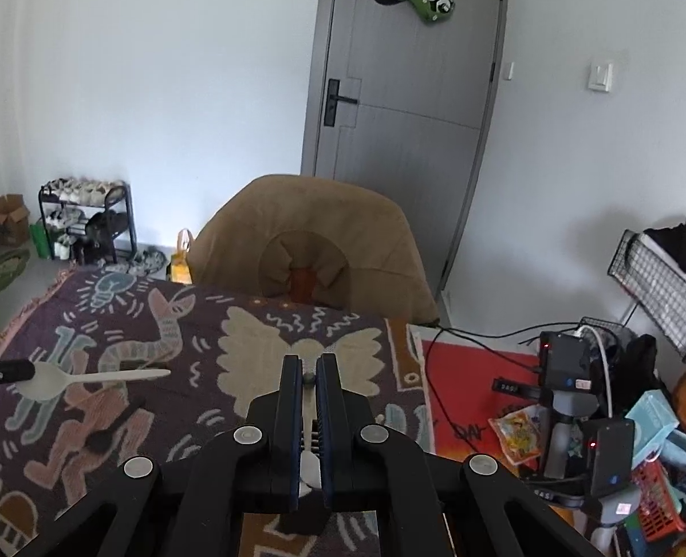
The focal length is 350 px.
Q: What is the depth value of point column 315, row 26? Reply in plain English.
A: The camera is 1.30 m from point column 315, row 26.
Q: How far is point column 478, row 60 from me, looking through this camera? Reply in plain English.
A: 1.34 m from the camera.
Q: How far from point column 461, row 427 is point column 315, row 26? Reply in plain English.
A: Roughly 1.62 m in a straight line.
